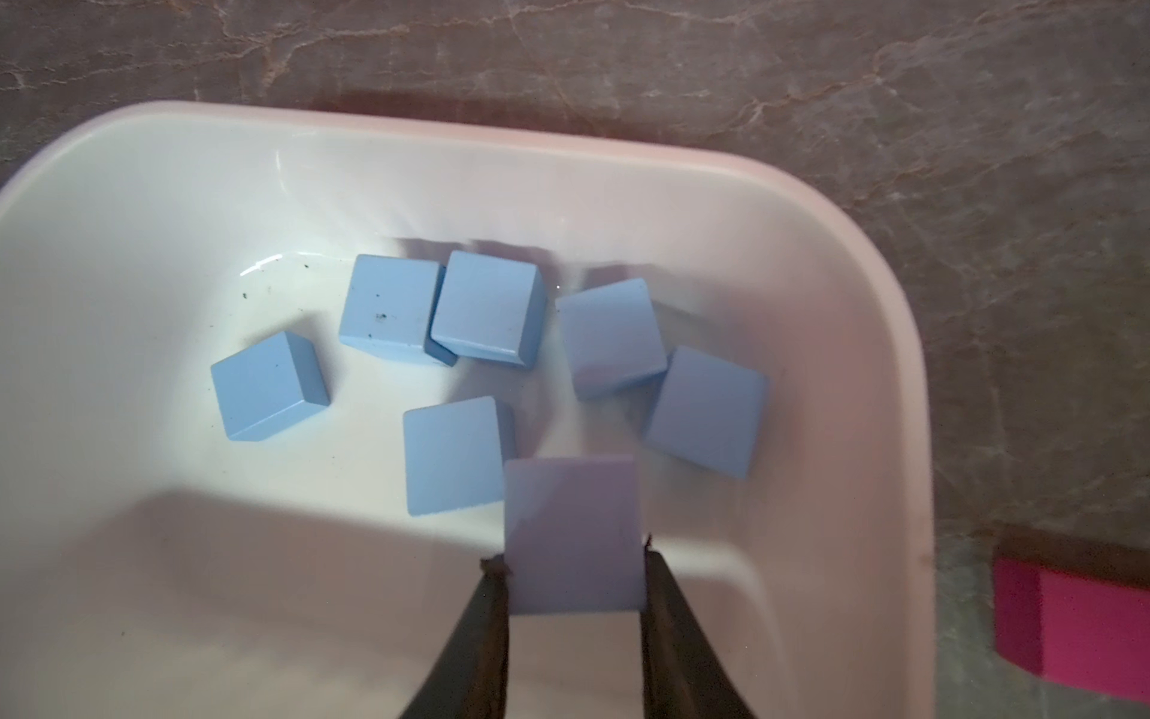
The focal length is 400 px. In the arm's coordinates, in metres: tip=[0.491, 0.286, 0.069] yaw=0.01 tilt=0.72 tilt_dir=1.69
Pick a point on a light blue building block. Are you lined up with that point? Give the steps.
Light blue building block: at (574, 529)
Where the gripper would land, going straight down: (570, 582)
Error right in the picture ≈ 0.001 m
Error up in the picture ≈ 0.012 m
Picture right, in the arm's axes = (cos(yaw), sin(yaw)) = (cos(0.01), sin(0.01)) = (1.000, 0.010)
Picture up, in the arm's axes = (-sin(yaw), cos(yaw)) = (-0.010, 1.000)
Move = error right · picture right + error up · picture up = 0.001 · (1.000, 0.010) + 0.012 · (-0.010, 1.000) = (0.001, 0.012) m
New position = tip + move = (0.491, 0.286) + (0.001, 0.012) = (0.492, 0.298) m
Length of the move = √(0.001² + 0.012²) = 0.012 m
Lined up (within 0.02 m)? 0.012 < 0.02, so yes
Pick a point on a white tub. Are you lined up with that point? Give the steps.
White tub: at (187, 157)
Where the gripper would land, going straight down: (570, 582)
Error right in the picture ≈ -0.118 m
Error up in the picture ≈ 0.109 m
Picture right, in the arm's axes = (cos(yaw), sin(yaw)) = (cos(0.01), sin(0.01)) = (1.000, 0.010)
Picture up, in the arm's axes = (-sin(yaw), cos(yaw)) = (-0.010, 1.000)
Move = error right · picture right + error up · picture up = -0.118 · (1.000, 0.010) + 0.109 · (-0.010, 1.000) = (-0.119, 0.108) m
New position = tip + move = (0.491, 0.286) + (-0.119, 0.108) = (0.372, 0.394) m
Length of the move = √((-0.119)² + 0.108²) = 0.161 m
Lined up (within 0.02 m)? 0.161 ≥ 0.02, so no
